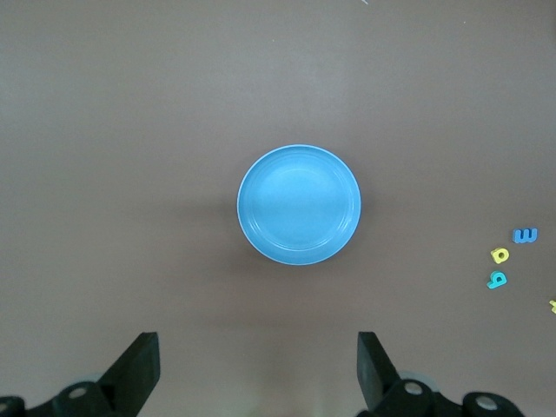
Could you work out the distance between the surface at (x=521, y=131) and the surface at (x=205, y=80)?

50.8 centimetres

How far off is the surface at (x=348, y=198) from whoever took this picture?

54.7 centimetres

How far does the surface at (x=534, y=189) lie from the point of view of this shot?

55.4 centimetres

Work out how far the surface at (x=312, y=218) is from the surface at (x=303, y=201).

3.3 centimetres

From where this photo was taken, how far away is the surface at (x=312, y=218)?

56.2 centimetres

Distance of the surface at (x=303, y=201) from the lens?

55.5 centimetres

